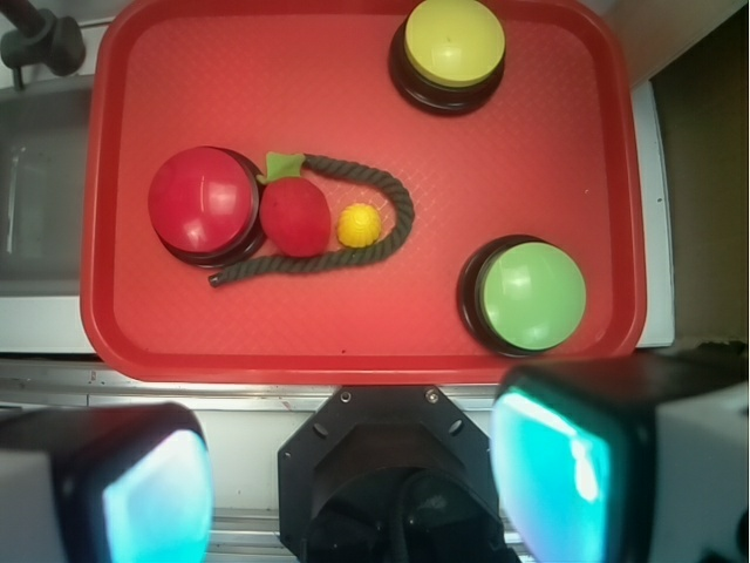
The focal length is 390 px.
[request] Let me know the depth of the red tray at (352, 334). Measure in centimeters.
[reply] 28.1
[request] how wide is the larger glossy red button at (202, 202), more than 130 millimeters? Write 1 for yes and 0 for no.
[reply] 0
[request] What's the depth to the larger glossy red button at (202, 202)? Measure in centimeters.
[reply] 24.5
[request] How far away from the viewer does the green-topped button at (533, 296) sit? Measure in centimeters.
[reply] 24.8
